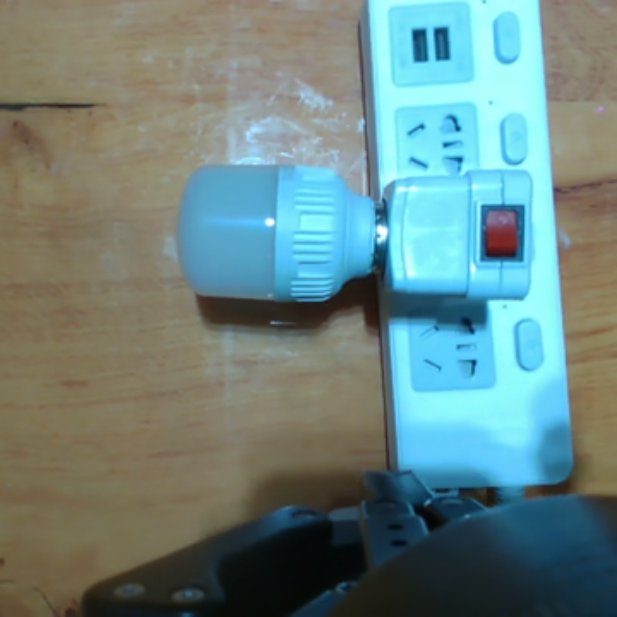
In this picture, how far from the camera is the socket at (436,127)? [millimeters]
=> 317 millimeters
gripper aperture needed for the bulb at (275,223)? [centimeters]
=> 4.6 centimeters
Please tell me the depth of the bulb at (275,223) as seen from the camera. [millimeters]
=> 260 millimeters
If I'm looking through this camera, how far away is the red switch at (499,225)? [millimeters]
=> 250 millimeters
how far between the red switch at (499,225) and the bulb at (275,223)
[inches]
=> 2.9 inches
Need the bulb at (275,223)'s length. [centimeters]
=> 6.9 centimeters
